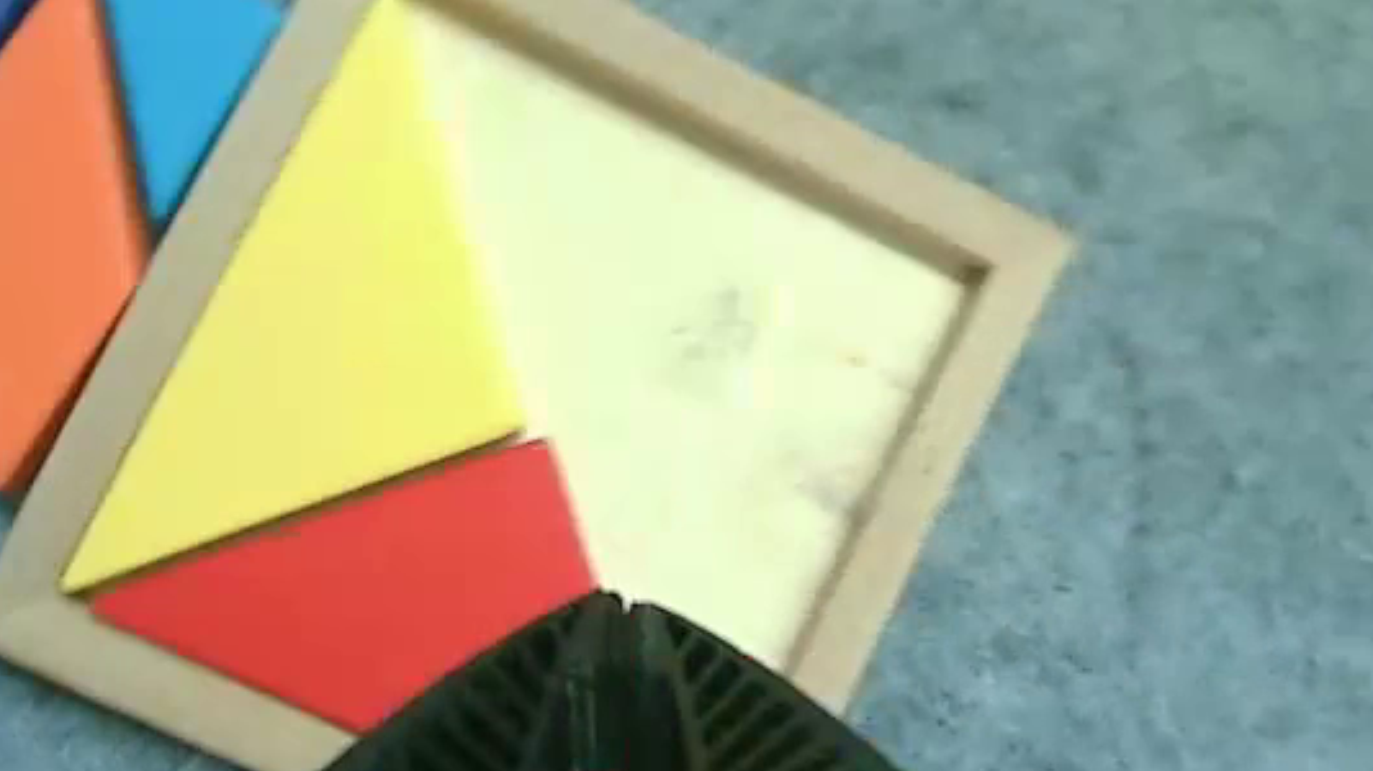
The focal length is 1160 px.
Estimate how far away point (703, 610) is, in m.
0.178
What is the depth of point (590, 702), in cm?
11.2
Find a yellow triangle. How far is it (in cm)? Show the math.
Location: (343, 363)
Edges: (220, 284), (498, 435)
Size in pixels = √((498 − 220)² + (435 − 284)²) = 316 px
Real size ≈ 4.5 cm
Depth = focal length × real size / size in pixels = 1160 × 4.5 / 316 = 16.5 cm
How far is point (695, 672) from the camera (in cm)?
11.8
